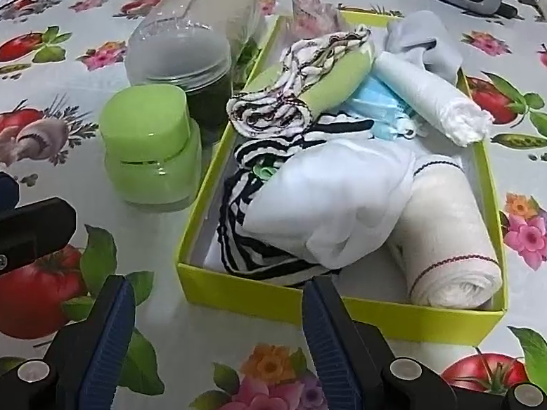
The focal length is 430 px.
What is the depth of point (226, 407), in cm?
17.1
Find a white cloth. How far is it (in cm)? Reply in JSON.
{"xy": [441, 250], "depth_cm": 16.0}
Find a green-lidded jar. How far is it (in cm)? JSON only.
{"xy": [152, 139], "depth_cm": 21.9}
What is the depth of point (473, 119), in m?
0.206
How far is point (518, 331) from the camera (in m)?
0.170
